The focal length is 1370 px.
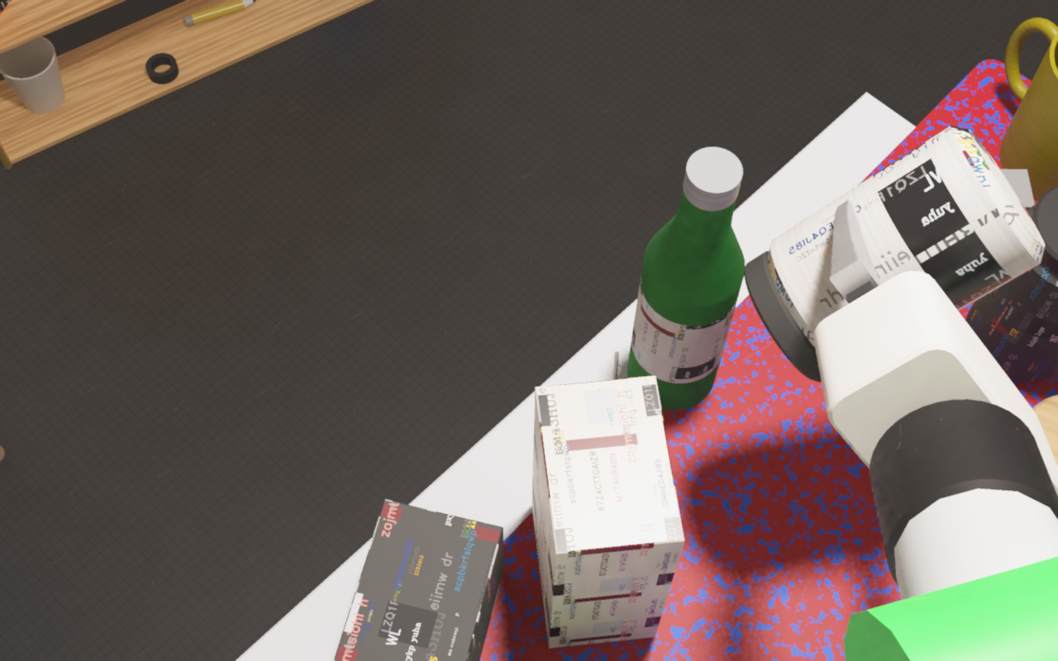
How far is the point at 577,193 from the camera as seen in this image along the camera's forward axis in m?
2.11

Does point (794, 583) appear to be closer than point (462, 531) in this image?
No

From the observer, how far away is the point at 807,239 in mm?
693

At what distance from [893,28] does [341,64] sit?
0.91m

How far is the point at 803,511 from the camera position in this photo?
884 mm

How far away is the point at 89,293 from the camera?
201.9cm

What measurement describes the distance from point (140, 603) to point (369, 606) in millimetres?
1117

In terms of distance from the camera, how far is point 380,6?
2296 mm

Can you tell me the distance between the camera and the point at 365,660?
0.76 meters

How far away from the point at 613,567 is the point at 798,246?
192 millimetres

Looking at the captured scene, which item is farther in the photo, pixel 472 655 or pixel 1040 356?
pixel 1040 356

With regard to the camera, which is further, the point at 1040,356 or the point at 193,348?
the point at 193,348

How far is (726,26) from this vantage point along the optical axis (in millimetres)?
2281

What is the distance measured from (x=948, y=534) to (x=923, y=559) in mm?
12

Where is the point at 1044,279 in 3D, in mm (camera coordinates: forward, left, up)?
(829, -311, 31)

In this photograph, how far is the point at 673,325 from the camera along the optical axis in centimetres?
82.2

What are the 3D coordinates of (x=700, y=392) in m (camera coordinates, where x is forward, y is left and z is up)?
(0.906, -0.113, -0.041)
